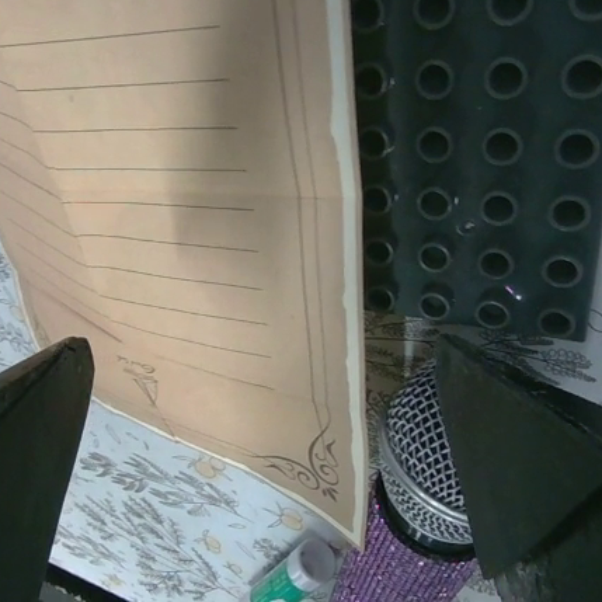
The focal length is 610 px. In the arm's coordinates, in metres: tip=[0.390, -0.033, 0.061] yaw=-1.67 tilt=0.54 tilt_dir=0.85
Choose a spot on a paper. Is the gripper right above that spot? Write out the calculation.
Paper: at (138, 48)
Spot straight below the gripper: (301, 296)
Error right in the image ~ -0.042 m
Error up in the image ~ 0.063 m
Image right, in the arm's axes = (cos(yaw), sin(yaw)) = (cos(-1.67), sin(-1.67)) = (-0.099, -0.995)
Image up, in the arm's axes = (-sin(yaw), cos(yaw)) = (0.995, -0.099)
Move = error right * image right + error up * image up = -0.042 * (-0.099, -0.995) + 0.063 * (0.995, -0.099) = (0.067, 0.036) m
Goal = tip + move = (0.390, -0.033) + (0.067, 0.036) = (0.457, 0.003) m
Distance to move = sqrt(0.067**2 + 0.036**2) = 0.076 m
Lined up (within 0.02 m)? 0.076 >= 0.02, so no
